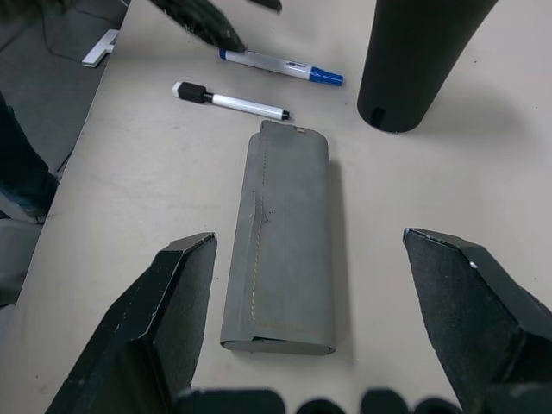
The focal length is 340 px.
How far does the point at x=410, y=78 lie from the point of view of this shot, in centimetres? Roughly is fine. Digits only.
24
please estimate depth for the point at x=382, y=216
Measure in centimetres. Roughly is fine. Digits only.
23
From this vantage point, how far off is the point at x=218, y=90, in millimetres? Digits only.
311
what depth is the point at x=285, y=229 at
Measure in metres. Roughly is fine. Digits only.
0.19
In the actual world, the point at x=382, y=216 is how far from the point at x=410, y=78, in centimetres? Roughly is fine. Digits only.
10
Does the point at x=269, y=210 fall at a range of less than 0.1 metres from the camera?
No.
